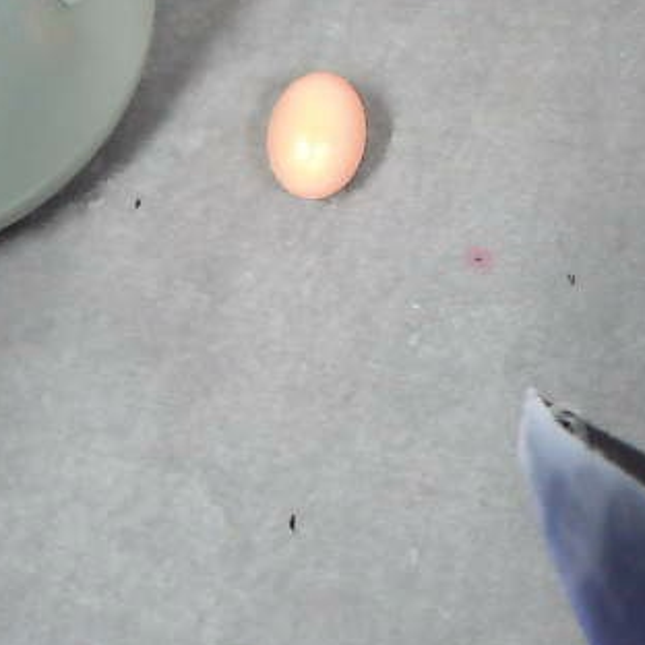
(1) Set the gripper width for the egg at (x=319, y=116): how wide is it in mm?
Solution: 42 mm
(2) Estimate how far from the lens the egg at (x=319, y=116) is. Answer in mm.
Solution: 394 mm
